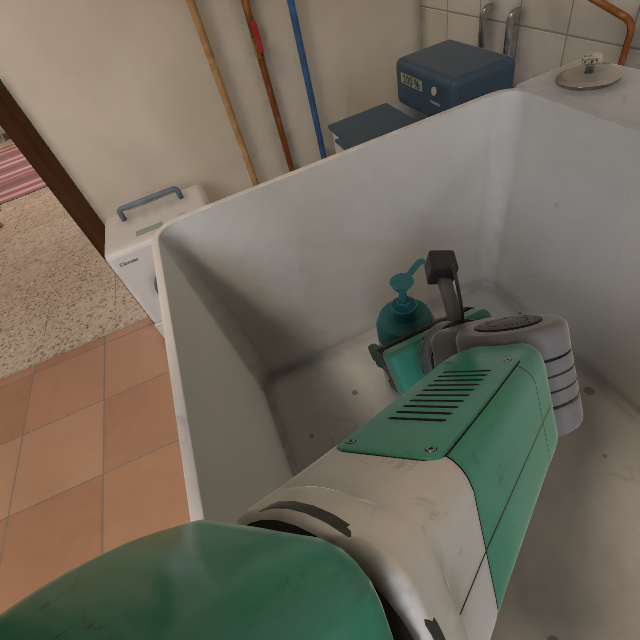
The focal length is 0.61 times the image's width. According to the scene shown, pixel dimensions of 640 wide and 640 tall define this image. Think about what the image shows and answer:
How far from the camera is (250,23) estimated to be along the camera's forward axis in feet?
3.65

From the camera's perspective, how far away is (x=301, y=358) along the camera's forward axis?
0.68 metres

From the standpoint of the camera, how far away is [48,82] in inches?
42.40

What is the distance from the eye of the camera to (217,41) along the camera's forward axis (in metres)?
1.15

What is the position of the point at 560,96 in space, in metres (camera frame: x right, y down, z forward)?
(0.279, -0.259, 0.468)

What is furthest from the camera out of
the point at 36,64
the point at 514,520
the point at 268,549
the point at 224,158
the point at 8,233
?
the point at 8,233

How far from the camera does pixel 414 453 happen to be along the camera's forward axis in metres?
0.14

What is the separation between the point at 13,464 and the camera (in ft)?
4.45

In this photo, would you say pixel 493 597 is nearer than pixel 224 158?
Yes

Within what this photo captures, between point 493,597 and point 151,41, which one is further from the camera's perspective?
point 151,41

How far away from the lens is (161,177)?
1333 millimetres

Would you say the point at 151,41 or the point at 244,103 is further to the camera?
the point at 244,103

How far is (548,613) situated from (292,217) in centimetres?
51.3

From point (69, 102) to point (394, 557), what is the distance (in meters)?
1.41

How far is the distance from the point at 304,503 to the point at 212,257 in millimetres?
438

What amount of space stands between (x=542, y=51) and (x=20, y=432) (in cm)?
196.0

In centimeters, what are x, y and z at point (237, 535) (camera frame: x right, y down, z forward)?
(-2.0, 5.1, 9.6)

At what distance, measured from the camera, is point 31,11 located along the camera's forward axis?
0.98 meters

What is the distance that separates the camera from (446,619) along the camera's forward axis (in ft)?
0.31

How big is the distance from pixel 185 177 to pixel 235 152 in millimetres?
189

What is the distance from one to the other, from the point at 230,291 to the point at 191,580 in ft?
1.61

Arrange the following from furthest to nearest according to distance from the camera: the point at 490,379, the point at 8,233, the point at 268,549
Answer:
the point at 8,233, the point at 490,379, the point at 268,549

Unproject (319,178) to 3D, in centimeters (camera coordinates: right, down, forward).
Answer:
(-0.1, -17.4, 49.5)
